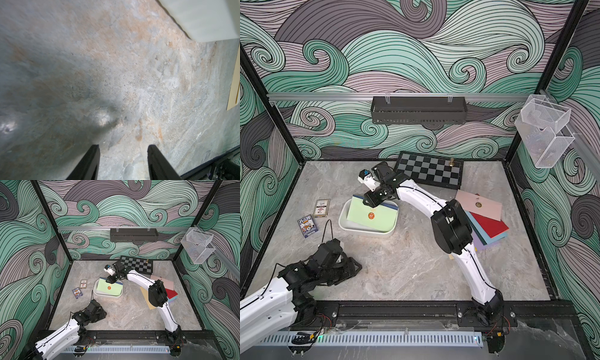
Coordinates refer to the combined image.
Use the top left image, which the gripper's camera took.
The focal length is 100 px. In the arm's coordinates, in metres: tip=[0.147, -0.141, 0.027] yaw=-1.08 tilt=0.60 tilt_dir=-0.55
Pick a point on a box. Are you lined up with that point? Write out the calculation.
Box: pixel (206, 18)
Where the gripper would land if it went straight down: (113, 136)
Offset right in the image ~ 0.090 m
Offset up in the image ~ 0.117 m
Image right, in the arm's axes = (cos(yaw), sin(yaw)) = (cos(-1.08), sin(-1.08)) = (0.471, -0.882)
Image up, in the arm's axes = (-sin(yaw), cos(yaw)) = (0.882, 0.471)
Move = offset right * image right + offset up * image up = 0.090 * (0.471, -0.882) + 0.117 * (0.882, 0.471) = (0.146, -0.024) m
Goal = tip + move = (0.147, -0.141) + (0.146, -0.024) = (0.293, -0.165) m
Distance to move = sqrt(0.146**2 + (-0.024)**2) = 0.148 m
Lined up (within 0.02 m)? 0.148 >= 0.02, so no
